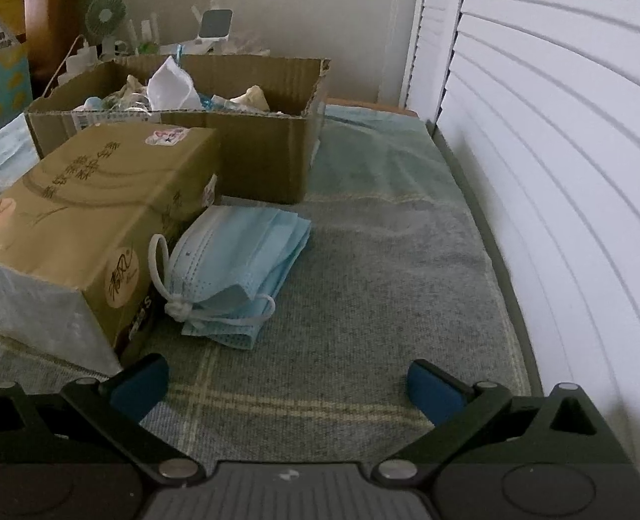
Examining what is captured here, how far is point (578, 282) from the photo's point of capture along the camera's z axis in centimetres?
15.1

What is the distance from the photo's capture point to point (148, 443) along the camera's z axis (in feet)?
0.195

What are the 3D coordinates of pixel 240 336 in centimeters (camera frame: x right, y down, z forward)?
(-3.4, 3.3, 15.6)

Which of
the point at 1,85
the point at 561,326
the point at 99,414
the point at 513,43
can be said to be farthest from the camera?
the point at 1,85

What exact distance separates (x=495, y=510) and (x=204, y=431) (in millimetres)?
114

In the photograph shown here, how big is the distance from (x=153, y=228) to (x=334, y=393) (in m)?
0.102

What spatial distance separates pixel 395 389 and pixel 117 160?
167 mm

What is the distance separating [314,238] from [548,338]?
14.4 centimetres

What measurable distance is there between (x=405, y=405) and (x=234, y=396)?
7.1cm

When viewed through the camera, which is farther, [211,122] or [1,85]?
[1,85]

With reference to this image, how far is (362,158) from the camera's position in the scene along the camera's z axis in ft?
0.964

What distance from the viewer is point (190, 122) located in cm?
20.1

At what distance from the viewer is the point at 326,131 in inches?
12.83

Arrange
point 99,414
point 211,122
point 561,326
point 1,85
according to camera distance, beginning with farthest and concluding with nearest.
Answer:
point 1,85
point 211,122
point 561,326
point 99,414

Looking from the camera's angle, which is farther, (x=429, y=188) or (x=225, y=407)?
(x=429, y=188)

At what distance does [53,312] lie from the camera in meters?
0.112

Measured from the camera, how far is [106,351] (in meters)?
0.122

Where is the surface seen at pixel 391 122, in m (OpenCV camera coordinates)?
(0.077, -0.145, 0.370)

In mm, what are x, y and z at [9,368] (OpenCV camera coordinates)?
(-146, 50, 125)

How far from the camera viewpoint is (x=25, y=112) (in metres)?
0.201

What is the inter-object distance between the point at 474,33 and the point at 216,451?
39.9cm

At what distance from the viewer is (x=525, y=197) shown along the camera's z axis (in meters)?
0.214

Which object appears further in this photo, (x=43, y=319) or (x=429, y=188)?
(x=429, y=188)
